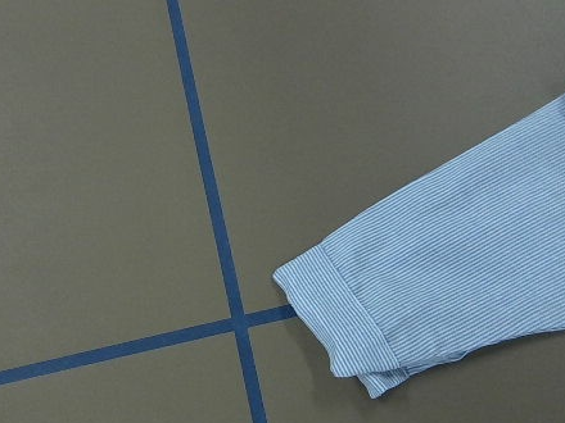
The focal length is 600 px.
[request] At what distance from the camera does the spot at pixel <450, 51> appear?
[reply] That's 49.5 centimeters.
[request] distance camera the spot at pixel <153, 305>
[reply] The spot at pixel <153, 305> sits about 44.3 centimeters away.
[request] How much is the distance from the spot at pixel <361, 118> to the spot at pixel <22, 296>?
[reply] They're about 29.9 centimeters apart.
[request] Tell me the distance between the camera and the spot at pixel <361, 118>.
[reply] Roughly 48.1 centimeters.
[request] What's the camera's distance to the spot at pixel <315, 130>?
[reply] Somewhere near 48.0 centimeters.
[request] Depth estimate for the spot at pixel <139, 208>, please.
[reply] Roughly 46.8 centimeters.
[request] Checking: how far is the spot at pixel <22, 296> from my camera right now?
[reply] It's 45.0 centimeters away.
